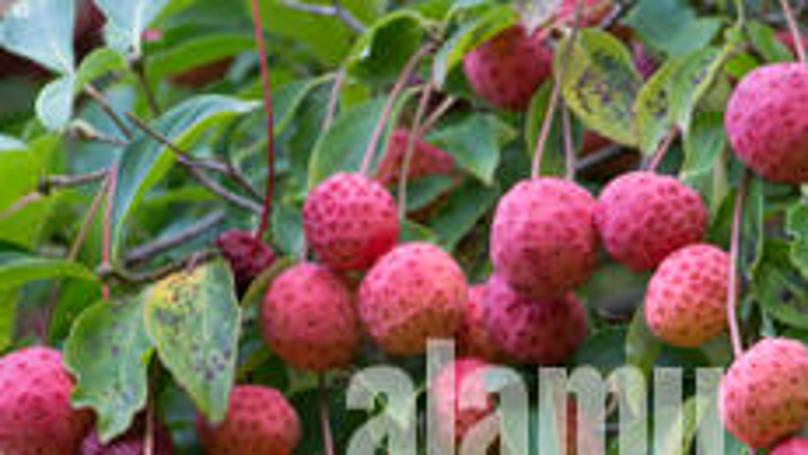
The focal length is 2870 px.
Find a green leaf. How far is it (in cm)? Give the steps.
Position in the image: (197, 334)
Edge pixels: (187, 271), (211, 421)
Apparent size = sqrt((211 - 187)**2 + (421 - 271)**2) = 152 px
Real size ~ 2.9 cm
Depth = focal length * real size / apparent size = 2870 * 2.9 / 152 = 54.8 cm
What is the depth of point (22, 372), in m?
0.555
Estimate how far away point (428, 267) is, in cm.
55.3
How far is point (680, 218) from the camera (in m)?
0.551
